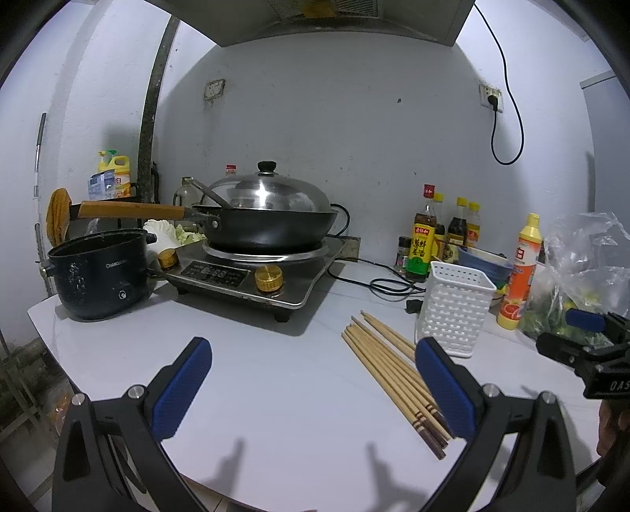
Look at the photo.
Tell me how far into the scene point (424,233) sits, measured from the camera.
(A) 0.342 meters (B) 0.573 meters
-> B
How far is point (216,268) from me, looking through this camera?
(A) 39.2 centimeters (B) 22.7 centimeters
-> A
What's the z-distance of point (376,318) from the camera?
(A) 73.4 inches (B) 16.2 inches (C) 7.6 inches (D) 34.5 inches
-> B
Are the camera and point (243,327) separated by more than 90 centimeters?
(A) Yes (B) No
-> B
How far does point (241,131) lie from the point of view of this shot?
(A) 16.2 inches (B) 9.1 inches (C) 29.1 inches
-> C
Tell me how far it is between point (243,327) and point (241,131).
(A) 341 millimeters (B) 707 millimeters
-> B
